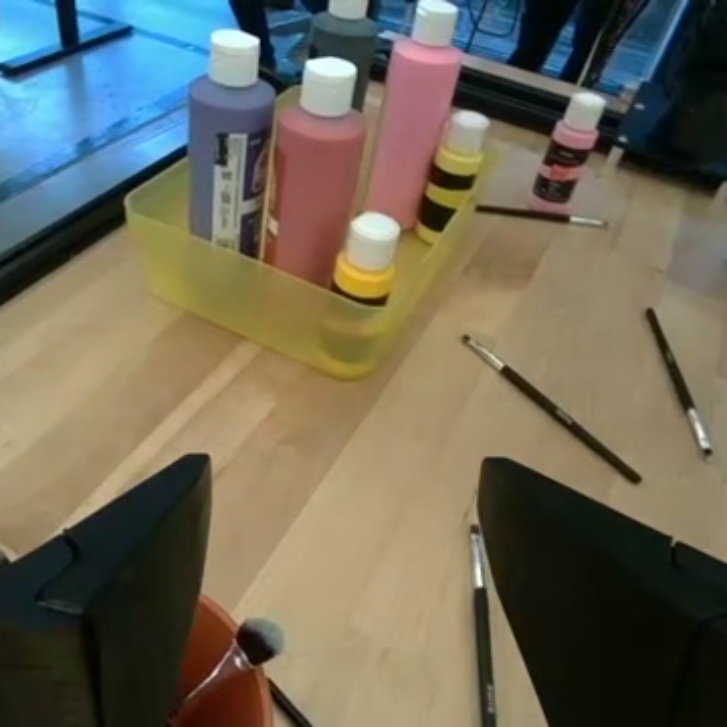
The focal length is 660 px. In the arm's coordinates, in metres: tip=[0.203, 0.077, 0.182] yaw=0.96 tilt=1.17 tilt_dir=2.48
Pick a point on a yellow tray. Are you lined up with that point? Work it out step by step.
Yellow tray: at (297, 312)
Spot straight below the gripper: (289, 661)
Error right in the picture ≈ 0.015 m
Error up in the picture ≈ 0.234 m
Picture right, in the arm's axes = (cos(yaw), sin(yaw)) = (cos(0.96), sin(0.96)) = (0.574, 0.819)
Picture up, in the arm's axes = (-sin(yaw), cos(yaw)) = (-0.819, 0.574)
Move = error right · picture right + error up · picture up = 0.015 · (0.574, 0.819) + 0.234 · (-0.819, 0.574) = (-0.183, 0.147) m
Goal = tip + move = (0.203, 0.077) + (-0.183, 0.147) = (0.020, 0.224) m
Length of the move = √((-0.183)² + 0.147²) = 0.235 m
Lined up (within 0.02 m)? 0.235 ≥ 0.02, so no
